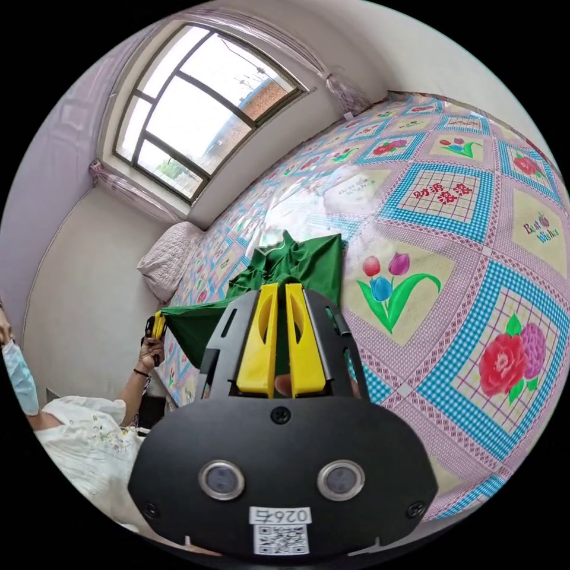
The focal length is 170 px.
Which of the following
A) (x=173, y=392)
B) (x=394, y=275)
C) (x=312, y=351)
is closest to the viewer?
(x=312, y=351)

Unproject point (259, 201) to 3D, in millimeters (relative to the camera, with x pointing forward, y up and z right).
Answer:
(1094, 614, -167)

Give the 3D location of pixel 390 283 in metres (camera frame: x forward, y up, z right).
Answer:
(0.280, 0.008, 0.206)

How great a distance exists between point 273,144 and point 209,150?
82.5 centimetres

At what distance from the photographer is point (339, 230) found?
44.2 centimetres

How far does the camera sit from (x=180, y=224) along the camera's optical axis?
200.6cm

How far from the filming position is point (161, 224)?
2091 mm

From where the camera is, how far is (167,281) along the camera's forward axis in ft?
5.841

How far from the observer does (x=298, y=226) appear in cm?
59.9

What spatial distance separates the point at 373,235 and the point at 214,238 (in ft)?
5.006

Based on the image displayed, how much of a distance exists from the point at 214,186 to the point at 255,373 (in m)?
2.188

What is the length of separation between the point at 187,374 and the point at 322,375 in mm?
889

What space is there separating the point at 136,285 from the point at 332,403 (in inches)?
106.87

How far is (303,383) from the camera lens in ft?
0.198

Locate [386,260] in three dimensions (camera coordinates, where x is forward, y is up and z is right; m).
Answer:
(0.304, 0.056, 0.214)

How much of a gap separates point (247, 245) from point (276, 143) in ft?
4.216

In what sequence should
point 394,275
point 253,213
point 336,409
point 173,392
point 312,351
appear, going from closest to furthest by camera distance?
point 336,409 → point 312,351 → point 394,275 → point 173,392 → point 253,213

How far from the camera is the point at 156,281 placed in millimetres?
1726

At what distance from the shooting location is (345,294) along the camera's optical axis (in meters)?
0.343

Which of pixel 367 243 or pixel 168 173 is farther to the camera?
pixel 168 173

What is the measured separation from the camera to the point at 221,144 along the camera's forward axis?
142.4cm

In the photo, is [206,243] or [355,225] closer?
[355,225]

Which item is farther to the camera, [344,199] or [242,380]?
[344,199]
